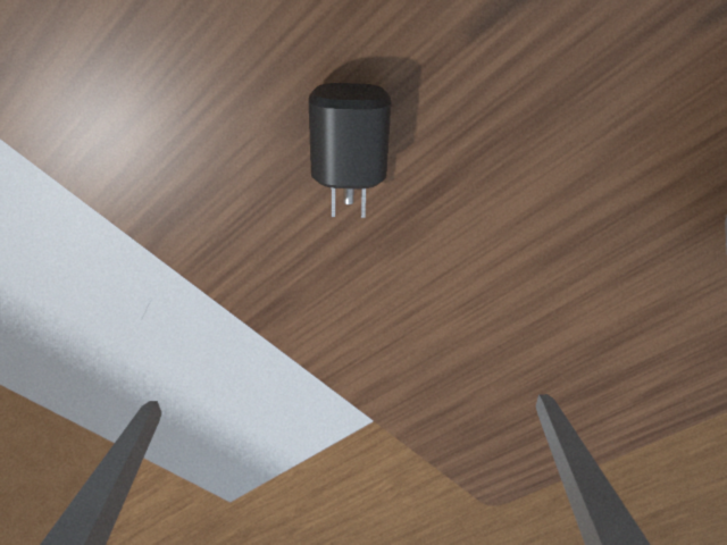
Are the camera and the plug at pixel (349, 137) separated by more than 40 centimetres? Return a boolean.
false
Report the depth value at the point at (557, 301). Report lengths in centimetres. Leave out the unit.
26.2
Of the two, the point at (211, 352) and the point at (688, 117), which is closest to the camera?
point at (688, 117)
